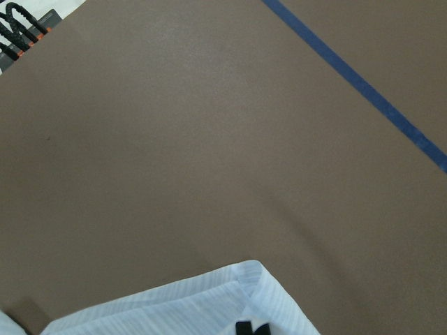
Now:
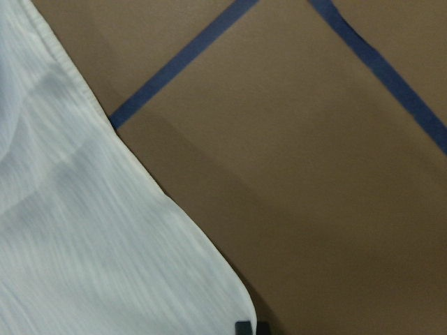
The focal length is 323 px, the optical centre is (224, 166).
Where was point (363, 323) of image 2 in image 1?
out of view
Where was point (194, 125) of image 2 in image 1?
out of view
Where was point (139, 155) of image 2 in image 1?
out of view
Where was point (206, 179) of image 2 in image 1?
out of view
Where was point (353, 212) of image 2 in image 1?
out of view
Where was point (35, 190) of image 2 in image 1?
out of view
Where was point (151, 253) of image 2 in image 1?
out of view
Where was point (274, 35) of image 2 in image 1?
out of view
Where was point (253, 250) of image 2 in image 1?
out of view
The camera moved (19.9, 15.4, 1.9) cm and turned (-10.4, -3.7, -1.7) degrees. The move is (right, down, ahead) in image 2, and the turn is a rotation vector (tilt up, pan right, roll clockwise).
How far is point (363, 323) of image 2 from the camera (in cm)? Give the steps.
Same point in image 1: out of view, so can't triangulate
Estimated depth ~ 18.3 cm
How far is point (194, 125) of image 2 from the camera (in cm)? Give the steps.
Same point in image 1: out of view, so can't triangulate
Estimated depth ~ 20.0 cm
